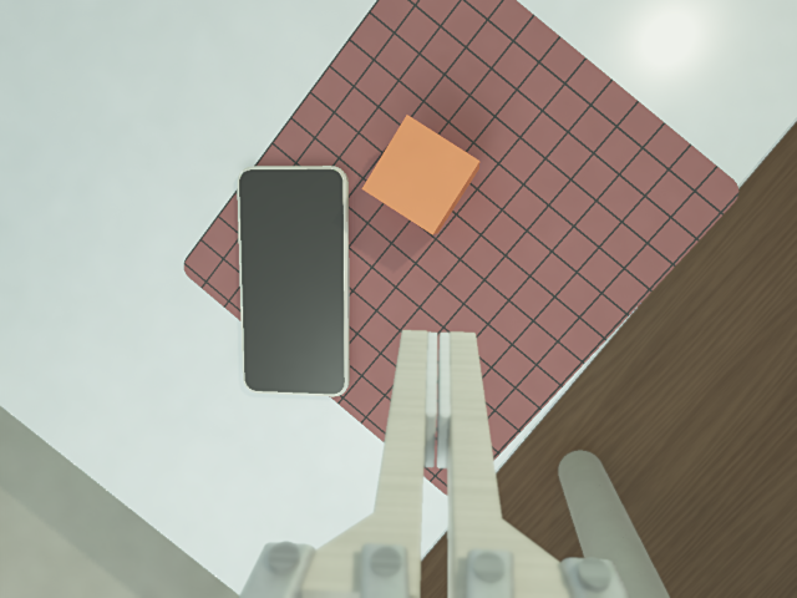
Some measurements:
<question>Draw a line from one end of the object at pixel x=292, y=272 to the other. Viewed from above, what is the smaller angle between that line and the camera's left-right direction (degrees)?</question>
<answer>90</answer>
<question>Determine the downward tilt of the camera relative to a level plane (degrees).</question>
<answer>80</answer>
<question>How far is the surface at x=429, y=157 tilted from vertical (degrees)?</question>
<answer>90</answer>
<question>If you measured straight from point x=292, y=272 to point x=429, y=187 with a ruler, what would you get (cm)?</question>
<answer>11</answer>
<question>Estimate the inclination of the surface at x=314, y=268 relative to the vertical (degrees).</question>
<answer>90</answer>
